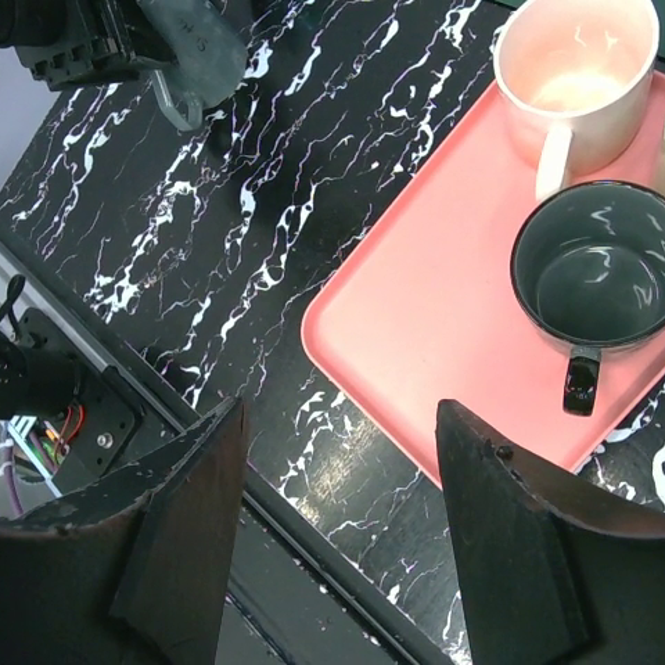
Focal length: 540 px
<question>Sideways direction to move the gripper away from the pink tray at x=441, y=333?
1) right
2) left</question>
<answer>2</answer>
<question>So, the pink mug at x=577, y=69 or the upright black mug at x=603, y=286, which would you say is farther from the gripper's fingertips?
1) the upright black mug
2) the pink mug</question>
<answer>2</answer>
<question>Which direction on screen, down or up, brings the pink tray at x=441, y=333 to the pink mug at x=577, y=69?
1) up
2) down</question>
<answer>1</answer>
